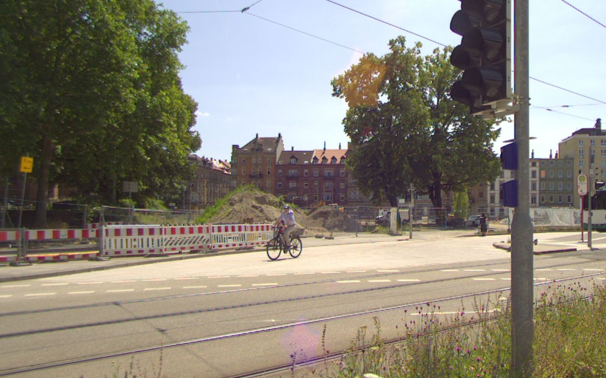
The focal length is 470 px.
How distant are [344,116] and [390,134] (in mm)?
11983

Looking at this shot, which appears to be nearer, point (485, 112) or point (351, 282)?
point (485, 112)

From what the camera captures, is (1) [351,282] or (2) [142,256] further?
(2) [142,256]

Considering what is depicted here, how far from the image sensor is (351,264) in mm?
12800

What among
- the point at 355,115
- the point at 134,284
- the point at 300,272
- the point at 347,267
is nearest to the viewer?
the point at 134,284

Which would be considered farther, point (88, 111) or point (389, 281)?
point (88, 111)

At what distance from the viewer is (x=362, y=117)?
5109 cm

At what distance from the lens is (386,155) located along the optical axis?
51.0 meters

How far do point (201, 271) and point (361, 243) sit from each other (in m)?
12.4

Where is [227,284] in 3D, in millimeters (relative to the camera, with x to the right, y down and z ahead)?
(-1483, 1839, 9566)

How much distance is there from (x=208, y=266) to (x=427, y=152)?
4329cm

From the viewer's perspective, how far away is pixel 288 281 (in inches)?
388

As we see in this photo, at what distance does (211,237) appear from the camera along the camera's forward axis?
23.4m

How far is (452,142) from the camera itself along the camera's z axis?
48989 millimetres

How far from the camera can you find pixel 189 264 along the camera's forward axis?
1397cm

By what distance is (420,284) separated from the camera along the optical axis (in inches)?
364

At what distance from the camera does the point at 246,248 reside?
2063cm

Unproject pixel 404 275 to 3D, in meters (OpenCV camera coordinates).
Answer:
(2.32, 1.90, 10.51)

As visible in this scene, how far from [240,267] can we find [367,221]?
2961 cm

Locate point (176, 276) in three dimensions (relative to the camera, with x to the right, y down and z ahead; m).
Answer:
(-2.96, 1.98, 11.41)

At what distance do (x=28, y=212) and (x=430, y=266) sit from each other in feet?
95.7

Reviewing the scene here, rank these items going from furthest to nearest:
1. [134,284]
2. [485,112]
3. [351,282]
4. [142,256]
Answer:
[142,256], [134,284], [351,282], [485,112]

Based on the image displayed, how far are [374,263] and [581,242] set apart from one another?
44.4 feet
